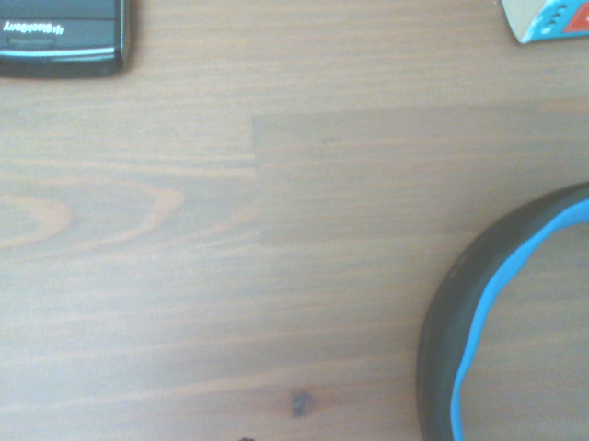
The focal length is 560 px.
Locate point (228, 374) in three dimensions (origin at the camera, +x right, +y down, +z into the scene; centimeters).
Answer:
(-2.4, 5.7, 20.1)

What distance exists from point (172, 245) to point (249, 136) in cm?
5.0

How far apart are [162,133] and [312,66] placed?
0.208 feet

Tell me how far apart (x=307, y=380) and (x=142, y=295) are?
67mm

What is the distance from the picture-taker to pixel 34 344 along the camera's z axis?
197 millimetres

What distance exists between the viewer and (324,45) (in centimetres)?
22.0

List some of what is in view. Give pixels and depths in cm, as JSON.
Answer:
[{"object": "dark phone", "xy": [61, 36], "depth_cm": 20.0}]

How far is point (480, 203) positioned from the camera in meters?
0.217

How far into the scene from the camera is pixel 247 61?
0.710 ft

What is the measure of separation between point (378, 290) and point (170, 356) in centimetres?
7.9

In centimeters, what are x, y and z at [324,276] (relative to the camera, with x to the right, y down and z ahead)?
(1.1, 2.3, 20.8)

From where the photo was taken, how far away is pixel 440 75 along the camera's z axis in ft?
0.729

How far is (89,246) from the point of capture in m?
0.202

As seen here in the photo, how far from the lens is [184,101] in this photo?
0.212 m

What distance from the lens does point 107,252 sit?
0.203m
